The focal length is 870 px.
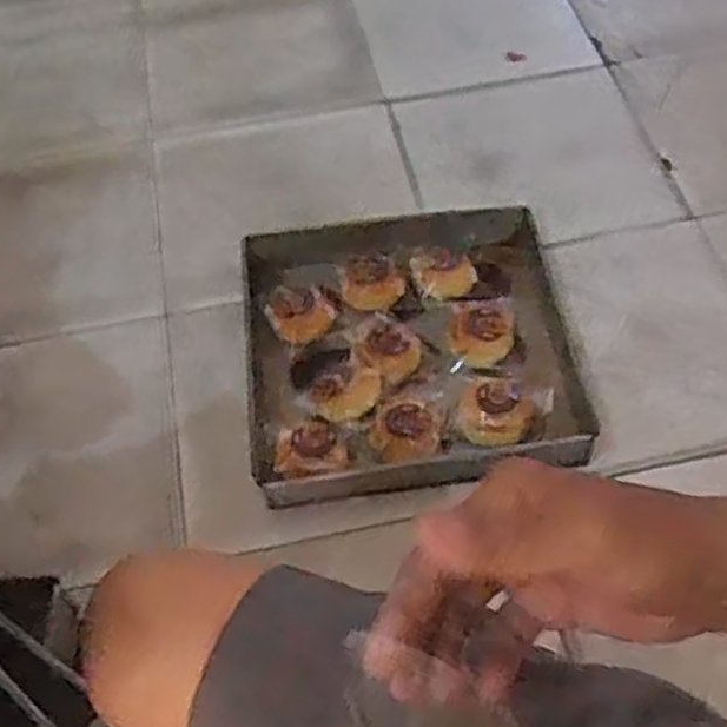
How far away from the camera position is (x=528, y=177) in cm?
159.5

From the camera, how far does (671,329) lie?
114.9 centimetres

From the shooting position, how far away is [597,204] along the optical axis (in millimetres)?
1613

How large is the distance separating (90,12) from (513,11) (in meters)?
0.700

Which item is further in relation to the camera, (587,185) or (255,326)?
(587,185)

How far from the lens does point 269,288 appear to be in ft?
3.918

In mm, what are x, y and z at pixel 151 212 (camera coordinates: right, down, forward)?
(-315, -223, 1339)

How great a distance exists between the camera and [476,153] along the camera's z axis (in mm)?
1589

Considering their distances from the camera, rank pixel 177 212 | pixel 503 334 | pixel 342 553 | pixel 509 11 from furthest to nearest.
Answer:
pixel 509 11
pixel 177 212
pixel 503 334
pixel 342 553

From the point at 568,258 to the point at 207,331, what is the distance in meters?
0.505

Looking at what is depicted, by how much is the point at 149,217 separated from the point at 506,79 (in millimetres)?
634

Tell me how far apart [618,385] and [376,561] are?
38.2cm

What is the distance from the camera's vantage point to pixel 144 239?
4.319 ft

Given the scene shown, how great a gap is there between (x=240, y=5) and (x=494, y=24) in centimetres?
49.0

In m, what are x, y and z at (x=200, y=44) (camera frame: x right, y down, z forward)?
(-0.306, -0.602, 1.724)

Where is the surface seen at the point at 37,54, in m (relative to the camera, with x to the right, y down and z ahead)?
(-0.526, -0.496, 1.482)

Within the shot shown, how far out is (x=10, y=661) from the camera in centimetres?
67.2

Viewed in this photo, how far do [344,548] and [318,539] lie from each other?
3.2cm

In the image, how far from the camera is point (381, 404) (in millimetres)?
1084

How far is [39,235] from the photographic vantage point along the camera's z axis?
1.342 meters

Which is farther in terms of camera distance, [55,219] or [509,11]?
[509,11]

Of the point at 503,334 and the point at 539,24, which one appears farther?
the point at 539,24

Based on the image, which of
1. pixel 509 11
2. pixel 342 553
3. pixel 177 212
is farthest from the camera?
pixel 509 11
